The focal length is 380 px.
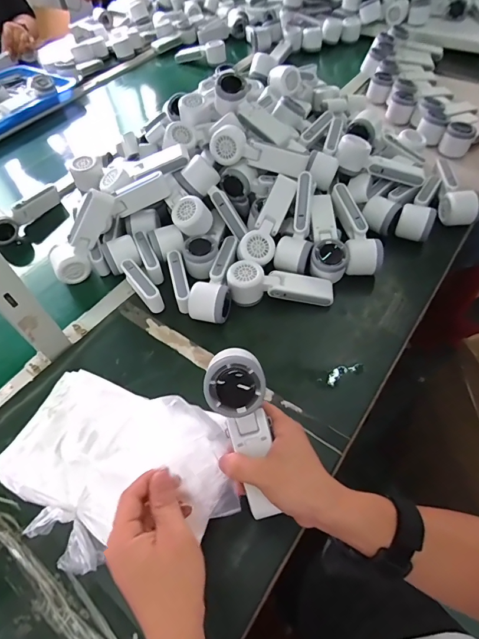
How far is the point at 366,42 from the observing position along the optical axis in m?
1.178

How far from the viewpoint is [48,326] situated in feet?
1.723

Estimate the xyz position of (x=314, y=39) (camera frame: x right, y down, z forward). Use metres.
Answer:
(0.222, -0.835, 1.142)

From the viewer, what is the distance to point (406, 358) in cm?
145.6

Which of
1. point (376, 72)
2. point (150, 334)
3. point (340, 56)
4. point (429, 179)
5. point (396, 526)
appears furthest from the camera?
point (340, 56)

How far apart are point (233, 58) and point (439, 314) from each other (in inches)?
43.68

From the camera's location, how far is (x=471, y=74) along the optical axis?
1019mm

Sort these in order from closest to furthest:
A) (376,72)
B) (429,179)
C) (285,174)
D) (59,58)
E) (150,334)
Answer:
1. (150,334)
2. (285,174)
3. (429,179)
4. (376,72)
5. (59,58)

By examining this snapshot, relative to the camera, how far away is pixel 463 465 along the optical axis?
753 millimetres

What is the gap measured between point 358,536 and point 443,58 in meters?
1.256

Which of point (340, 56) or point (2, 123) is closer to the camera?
point (2, 123)

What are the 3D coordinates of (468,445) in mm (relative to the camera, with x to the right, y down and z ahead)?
(437, 240, 734)

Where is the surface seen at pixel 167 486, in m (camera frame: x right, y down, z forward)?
(-0.063, 0.146, 0.334)

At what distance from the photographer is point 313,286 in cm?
60.6

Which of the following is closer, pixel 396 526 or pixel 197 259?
pixel 396 526

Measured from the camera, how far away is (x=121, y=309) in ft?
2.026

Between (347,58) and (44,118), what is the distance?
0.950m

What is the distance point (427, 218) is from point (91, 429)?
60.6 cm

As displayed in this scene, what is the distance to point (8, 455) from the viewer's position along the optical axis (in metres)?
0.429

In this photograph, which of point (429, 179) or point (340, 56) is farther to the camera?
point (340, 56)

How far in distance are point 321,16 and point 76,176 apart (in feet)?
3.172

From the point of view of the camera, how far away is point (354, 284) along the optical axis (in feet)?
2.091

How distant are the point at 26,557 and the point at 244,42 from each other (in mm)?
1487
